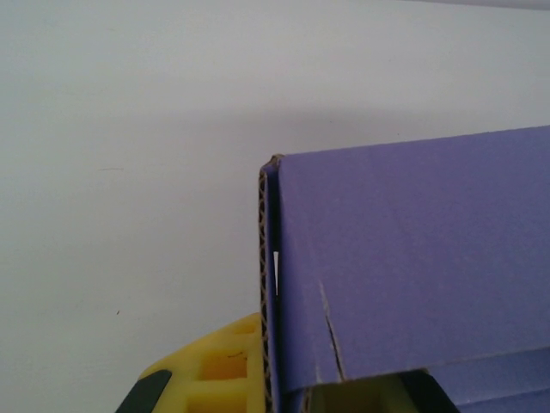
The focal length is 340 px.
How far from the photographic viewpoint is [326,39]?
0.389 meters

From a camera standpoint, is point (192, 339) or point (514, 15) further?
point (514, 15)

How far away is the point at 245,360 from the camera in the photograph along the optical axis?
0.071 meters

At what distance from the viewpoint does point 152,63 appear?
0.328 meters

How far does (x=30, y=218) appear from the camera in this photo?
24.2 cm

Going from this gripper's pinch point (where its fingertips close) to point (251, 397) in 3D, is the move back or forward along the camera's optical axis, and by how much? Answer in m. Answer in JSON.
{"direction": "back", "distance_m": 0.036}

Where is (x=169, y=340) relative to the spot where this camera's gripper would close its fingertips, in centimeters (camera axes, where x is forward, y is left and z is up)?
(12.9, 7.0, -5.4)

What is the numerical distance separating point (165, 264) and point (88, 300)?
0.054 m

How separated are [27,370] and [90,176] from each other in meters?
0.137

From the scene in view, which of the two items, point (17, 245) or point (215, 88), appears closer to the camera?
point (17, 245)

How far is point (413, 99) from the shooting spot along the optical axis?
36.8cm

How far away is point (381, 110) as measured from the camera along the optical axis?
35.1cm

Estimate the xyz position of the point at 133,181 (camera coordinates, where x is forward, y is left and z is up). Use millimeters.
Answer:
(269, 111, 20)

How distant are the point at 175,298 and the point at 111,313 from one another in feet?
0.138

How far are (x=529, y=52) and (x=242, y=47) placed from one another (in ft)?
1.284

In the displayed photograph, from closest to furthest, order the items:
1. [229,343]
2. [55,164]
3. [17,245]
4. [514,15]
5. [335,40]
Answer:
[229,343] → [17,245] → [55,164] → [335,40] → [514,15]

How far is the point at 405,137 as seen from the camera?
340 mm

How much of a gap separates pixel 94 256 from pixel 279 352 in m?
0.209

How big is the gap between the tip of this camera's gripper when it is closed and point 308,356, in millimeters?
39

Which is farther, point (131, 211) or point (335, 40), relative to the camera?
point (335, 40)

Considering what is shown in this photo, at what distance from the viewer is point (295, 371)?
0.200 ft

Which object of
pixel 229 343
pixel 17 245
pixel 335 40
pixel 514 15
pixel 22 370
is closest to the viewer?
pixel 229 343

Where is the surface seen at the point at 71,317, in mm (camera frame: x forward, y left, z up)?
(218, 131, -73)

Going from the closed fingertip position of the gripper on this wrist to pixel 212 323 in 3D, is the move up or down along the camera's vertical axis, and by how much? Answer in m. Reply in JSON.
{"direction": "down", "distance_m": 0.045}

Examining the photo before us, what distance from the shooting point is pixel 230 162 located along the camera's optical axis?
0.959 ft

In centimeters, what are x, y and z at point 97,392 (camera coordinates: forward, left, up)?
(20.2, 10.6, -11.3)

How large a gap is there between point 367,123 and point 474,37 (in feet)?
0.809
